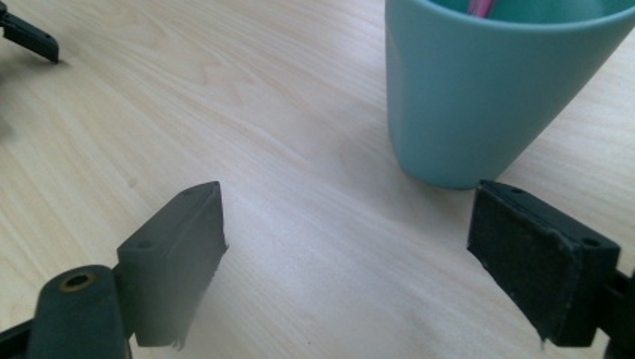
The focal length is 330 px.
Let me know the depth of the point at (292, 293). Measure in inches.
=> About 6.2in
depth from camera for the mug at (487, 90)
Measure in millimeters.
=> About 112mm
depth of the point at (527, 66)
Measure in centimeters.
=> About 10.0cm
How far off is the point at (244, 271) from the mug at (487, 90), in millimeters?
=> About 135mm
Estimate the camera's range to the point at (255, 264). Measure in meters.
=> About 0.168m
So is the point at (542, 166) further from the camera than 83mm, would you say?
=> Yep
